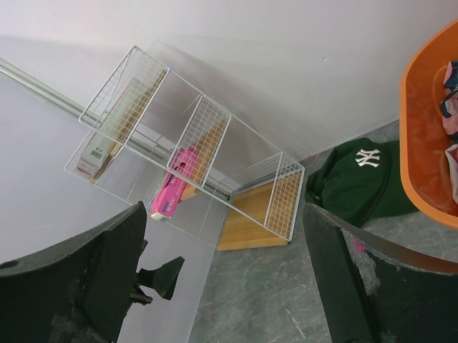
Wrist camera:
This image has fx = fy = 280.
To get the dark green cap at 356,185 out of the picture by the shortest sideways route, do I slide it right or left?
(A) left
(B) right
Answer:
B
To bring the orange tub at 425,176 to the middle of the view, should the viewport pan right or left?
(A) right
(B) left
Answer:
A
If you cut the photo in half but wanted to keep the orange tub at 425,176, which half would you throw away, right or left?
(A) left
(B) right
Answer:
A
